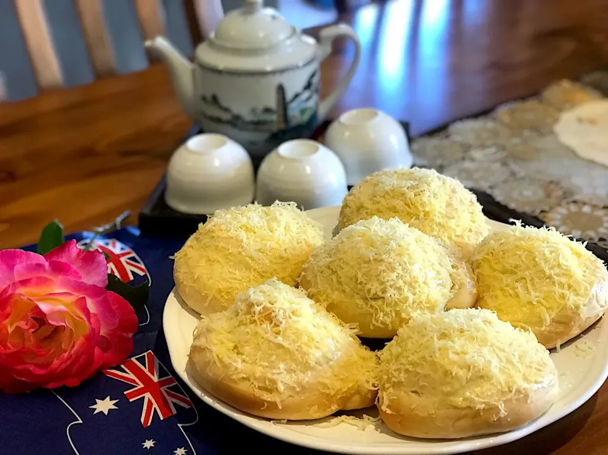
(1) Ignore everything else; how wide is the teapot handle at (326, 52), in m? Tell me briefly.
Solution: Around 0.029 m across.
(2) Any idea how wide the white ceramic cup at (209, 175) is, in m? Tell me briefly.
Solution: Somewhere near 0.063 m.
(3) Please tell me how long the teapot handle at (326, 52) is. Answer in m. Answer in a sentence.
Solution: I'd guess 0.080 m.
(4) the depth at the white ceramic cup at (209, 175), in m? Tell me briefly.
Solution: Close to 0.662 m.
(5) Pick the nearer of the teapot handle at (326, 52) and the ensaymada bread roll at (282, 356). Answer in a sentence.
Solution: The ensaymada bread roll is nearer the lens.
(6) Calculate the distance from the ensaymada bread roll at (282, 356) to the white ceramic cup at (209, 175). Answer in m. Tell me briefly.
Solution: About 0.212 m, straight-line.
